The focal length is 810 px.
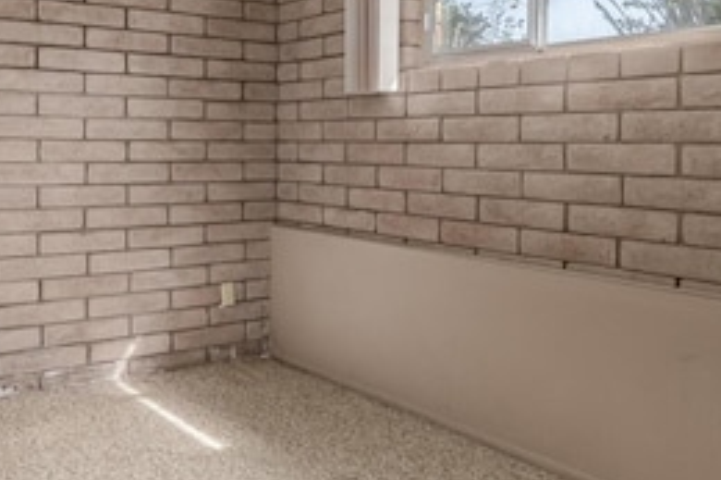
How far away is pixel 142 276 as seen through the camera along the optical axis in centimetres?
381

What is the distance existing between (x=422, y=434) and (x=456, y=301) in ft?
1.68

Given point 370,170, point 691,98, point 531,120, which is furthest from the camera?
point 370,170

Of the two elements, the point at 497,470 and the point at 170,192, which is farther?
the point at 170,192

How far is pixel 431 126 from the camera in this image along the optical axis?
325cm

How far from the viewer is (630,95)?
8.33ft

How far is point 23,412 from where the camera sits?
130 inches

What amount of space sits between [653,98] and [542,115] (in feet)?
1.38

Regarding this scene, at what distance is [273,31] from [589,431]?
2.45 meters

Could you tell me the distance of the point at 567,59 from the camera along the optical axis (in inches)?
107

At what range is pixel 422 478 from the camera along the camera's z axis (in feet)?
9.11

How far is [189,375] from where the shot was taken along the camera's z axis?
3.85 m

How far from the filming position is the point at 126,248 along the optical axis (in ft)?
12.3

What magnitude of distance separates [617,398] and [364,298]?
1.26 m

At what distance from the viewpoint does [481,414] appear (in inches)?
122

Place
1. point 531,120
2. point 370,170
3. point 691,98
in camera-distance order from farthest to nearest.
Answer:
point 370,170 → point 531,120 → point 691,98

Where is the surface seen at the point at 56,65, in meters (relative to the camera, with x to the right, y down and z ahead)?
(-1.34, -0.77, 3.43)

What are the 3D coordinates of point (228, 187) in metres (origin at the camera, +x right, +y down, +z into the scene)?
(-0.67, -0.28, 4.03)

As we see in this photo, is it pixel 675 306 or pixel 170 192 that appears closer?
pixel 675 306

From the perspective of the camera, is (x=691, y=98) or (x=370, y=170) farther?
(x=370, y=170)

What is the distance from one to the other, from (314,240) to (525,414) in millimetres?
1365

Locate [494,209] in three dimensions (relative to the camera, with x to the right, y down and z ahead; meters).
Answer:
(0.49, -0.12, 3.02)

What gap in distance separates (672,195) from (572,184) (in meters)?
0.35
